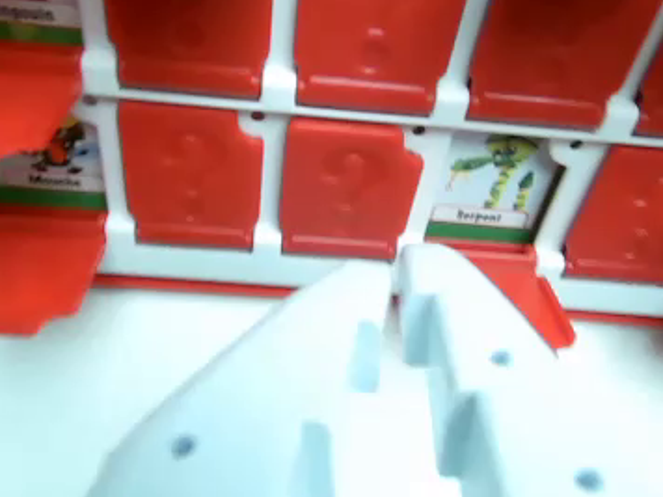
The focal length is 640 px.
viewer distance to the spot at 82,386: 15.5 cm
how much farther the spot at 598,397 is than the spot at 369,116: 4.9 cm
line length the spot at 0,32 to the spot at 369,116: 6.8 cm
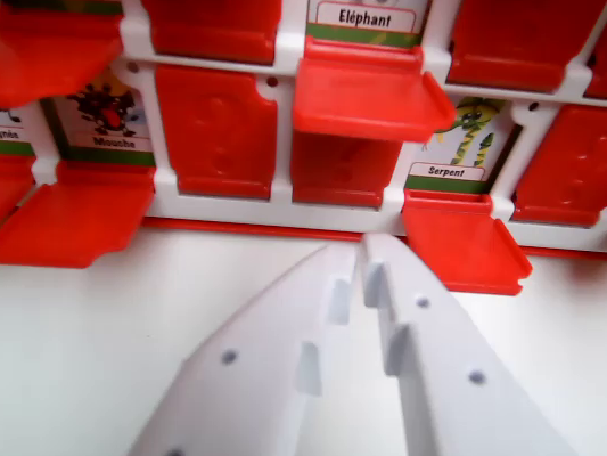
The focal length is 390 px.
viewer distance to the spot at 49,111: 10.1 cm
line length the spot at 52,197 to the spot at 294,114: 7.4 cm
